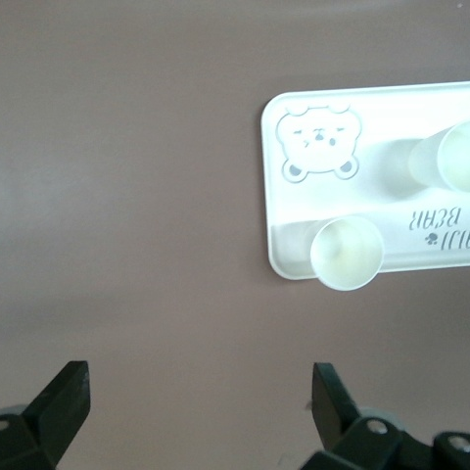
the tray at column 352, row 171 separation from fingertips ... 37 cm
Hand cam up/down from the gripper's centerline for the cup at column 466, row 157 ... up
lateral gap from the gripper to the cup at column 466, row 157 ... 29 cm to the right
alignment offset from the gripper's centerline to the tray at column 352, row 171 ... 17 cm to the right, then 12 cm up
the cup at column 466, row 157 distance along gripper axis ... 28 cm
